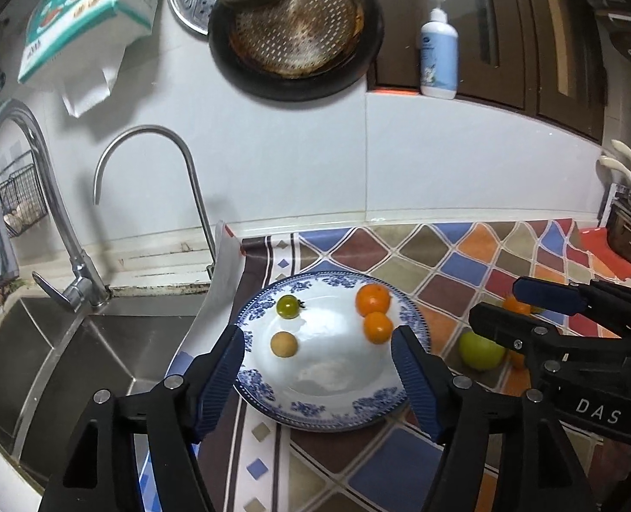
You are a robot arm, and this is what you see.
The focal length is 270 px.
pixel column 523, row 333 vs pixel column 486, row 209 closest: pixel column 523, row 333
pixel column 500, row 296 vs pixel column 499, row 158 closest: pixel column 500, row 296
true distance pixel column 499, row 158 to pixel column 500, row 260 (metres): 0.182
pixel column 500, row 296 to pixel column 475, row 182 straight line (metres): 0.205
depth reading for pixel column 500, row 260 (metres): 0.385
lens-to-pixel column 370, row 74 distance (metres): 0.358
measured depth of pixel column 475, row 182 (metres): 0.395
